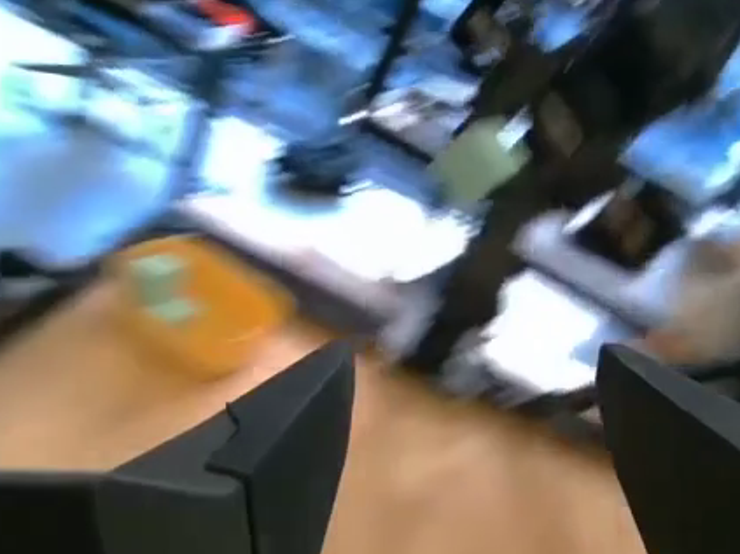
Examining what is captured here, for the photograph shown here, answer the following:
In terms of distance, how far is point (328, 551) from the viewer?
1.485ft

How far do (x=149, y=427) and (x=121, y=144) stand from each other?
101.83 inches

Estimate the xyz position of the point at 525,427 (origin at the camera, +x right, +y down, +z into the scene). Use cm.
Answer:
(19.0, 18.3, 67.4)

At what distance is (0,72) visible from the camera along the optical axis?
2.85 m

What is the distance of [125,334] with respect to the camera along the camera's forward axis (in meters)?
0.56

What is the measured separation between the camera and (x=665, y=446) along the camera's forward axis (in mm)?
76

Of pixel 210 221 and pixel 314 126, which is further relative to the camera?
pixel 314 126

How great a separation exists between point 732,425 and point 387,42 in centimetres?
109.2

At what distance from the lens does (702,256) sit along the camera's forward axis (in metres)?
2.80

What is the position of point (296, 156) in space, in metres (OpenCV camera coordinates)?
(-0.366, -0.618, 2.935)

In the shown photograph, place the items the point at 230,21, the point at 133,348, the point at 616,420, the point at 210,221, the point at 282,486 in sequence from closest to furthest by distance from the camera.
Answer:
1. the point at 282,486
2. the point at 616,420
3. the point at 133,348
4. the point at 210,221
5. the point at 230,21

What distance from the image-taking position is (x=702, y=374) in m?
0.61

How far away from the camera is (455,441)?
60.8cm

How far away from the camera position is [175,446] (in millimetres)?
67

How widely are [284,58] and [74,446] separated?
3162mm

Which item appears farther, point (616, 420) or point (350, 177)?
point (350, 177)

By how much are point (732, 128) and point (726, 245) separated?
0.67m

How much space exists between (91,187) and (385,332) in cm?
204.6

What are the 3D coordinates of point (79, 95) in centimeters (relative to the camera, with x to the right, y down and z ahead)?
(-138.2, -87.4, 283.2)

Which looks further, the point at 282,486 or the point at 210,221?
the point at 210,221

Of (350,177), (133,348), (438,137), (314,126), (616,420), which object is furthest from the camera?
(314,126)

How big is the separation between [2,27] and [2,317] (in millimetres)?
3510

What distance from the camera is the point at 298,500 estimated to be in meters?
0.08
